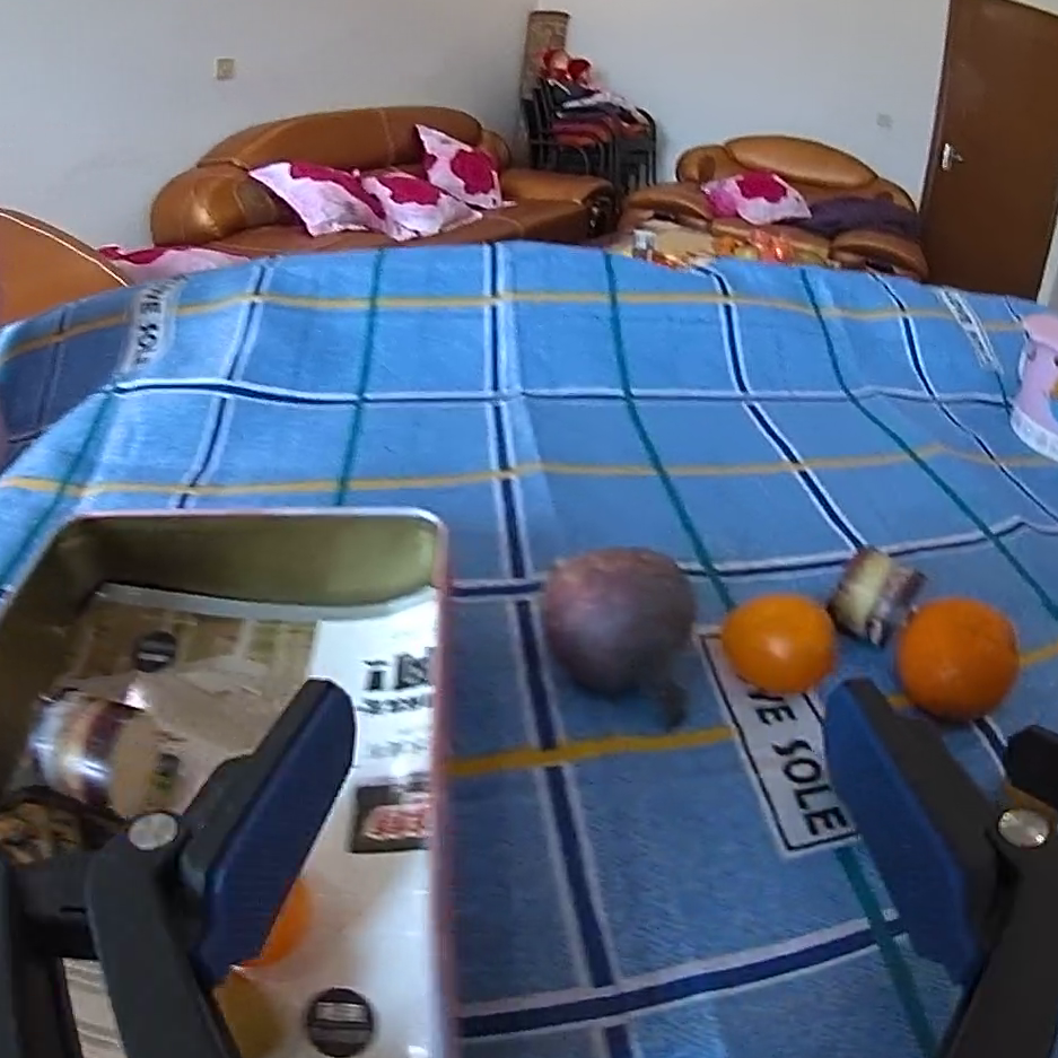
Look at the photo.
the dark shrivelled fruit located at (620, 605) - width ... 45 millimetres.
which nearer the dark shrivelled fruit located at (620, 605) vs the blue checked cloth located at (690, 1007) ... The blue checked cloth.
